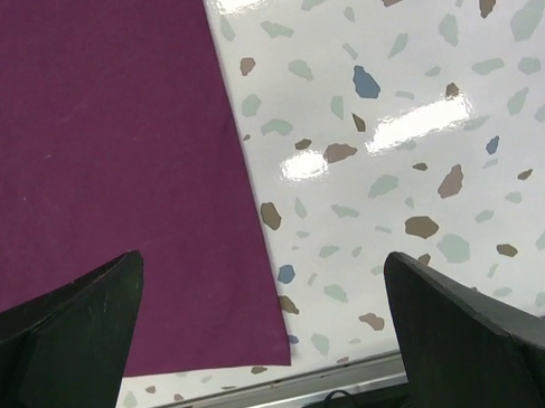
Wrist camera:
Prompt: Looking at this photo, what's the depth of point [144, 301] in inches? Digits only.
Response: 13.0

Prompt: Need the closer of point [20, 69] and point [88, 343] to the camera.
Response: point [88, 343]

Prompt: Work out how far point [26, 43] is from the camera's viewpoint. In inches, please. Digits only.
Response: 10.5

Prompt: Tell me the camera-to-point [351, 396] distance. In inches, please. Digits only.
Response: 13.5

